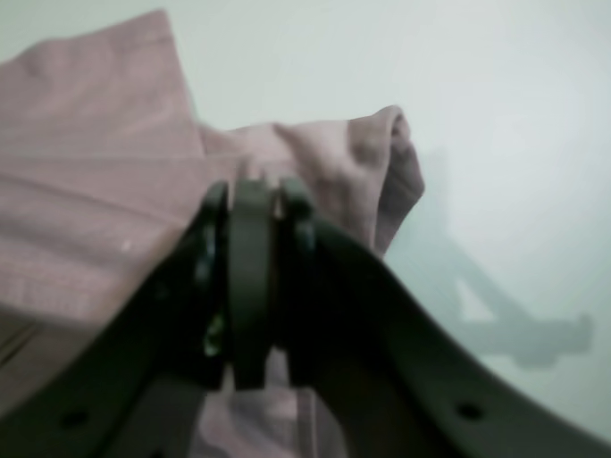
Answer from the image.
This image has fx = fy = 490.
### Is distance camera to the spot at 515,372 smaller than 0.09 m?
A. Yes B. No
B.

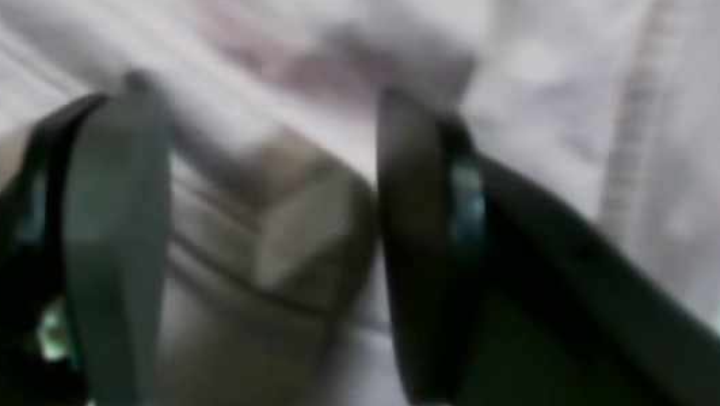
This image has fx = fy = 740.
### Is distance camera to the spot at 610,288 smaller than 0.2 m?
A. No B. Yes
B.

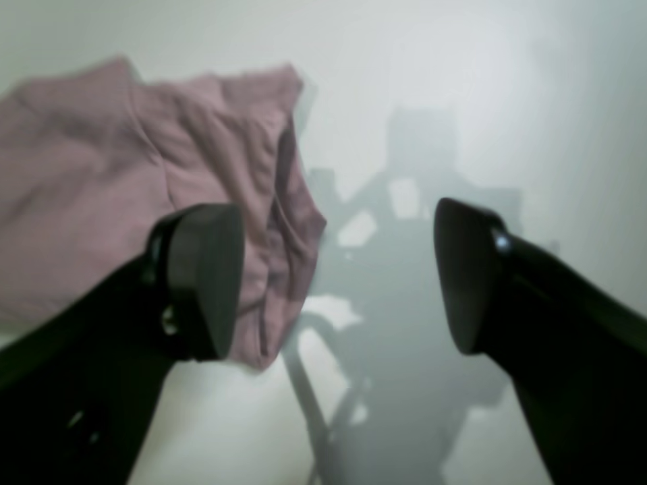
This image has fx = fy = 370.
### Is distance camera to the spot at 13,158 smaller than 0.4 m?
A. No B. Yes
B.

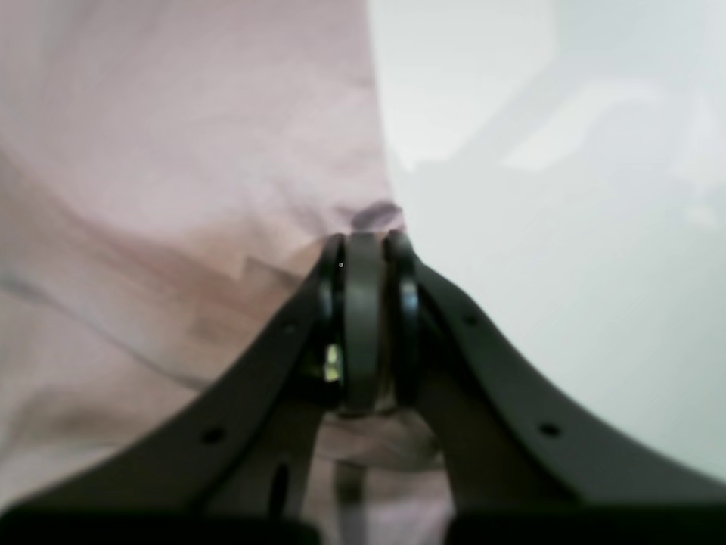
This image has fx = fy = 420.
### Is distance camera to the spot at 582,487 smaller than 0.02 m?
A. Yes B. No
B.

